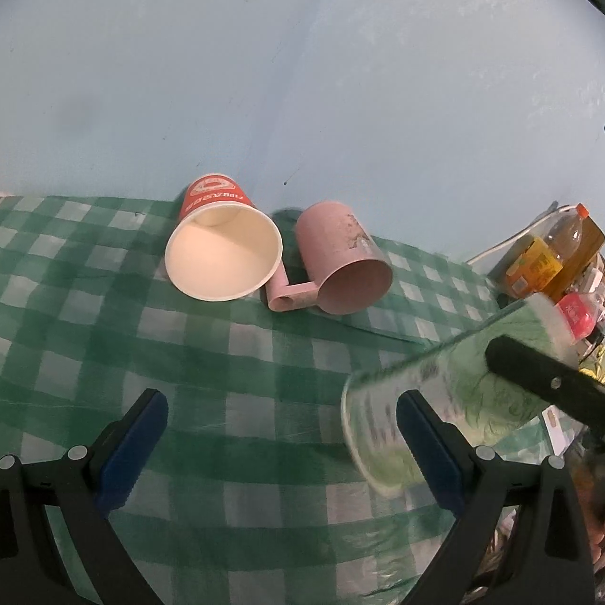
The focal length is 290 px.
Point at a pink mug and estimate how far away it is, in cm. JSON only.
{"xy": [359, 274], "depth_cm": 28.5}
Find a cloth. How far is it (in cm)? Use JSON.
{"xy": [46, 323], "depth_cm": 17.1}
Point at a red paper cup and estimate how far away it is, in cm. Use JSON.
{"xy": [223, 248], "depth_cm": 26.6}
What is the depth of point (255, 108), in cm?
24.1
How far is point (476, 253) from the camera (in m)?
0.452
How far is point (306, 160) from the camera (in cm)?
29.8
